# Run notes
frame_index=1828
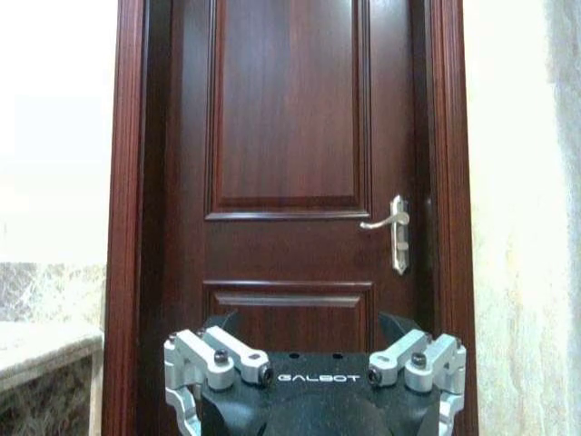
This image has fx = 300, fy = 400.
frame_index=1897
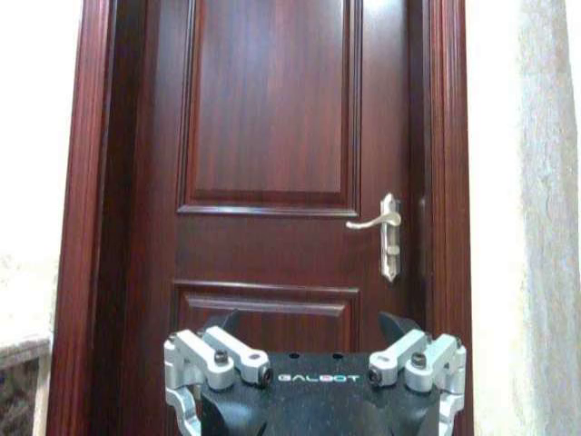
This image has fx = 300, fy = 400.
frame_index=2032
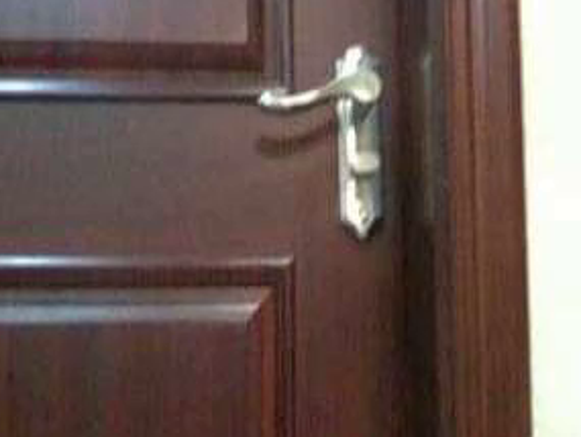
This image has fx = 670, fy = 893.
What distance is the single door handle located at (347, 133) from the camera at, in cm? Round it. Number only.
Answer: 68
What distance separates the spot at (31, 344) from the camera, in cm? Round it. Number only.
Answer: 63
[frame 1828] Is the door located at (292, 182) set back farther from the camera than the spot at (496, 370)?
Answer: Yes
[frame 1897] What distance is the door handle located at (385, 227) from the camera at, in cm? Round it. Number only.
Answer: 66
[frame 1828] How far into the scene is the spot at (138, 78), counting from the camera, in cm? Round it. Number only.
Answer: 73
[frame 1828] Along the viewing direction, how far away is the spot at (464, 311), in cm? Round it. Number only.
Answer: 61
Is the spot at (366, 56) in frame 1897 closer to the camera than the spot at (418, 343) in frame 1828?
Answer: No
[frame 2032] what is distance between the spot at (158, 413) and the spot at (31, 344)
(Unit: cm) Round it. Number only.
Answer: 13
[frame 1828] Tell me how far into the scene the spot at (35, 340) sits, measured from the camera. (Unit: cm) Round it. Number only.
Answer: 58
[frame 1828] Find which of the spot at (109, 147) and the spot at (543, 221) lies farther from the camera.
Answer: spot at (109, 147)
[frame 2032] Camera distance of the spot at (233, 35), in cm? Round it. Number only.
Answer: 70
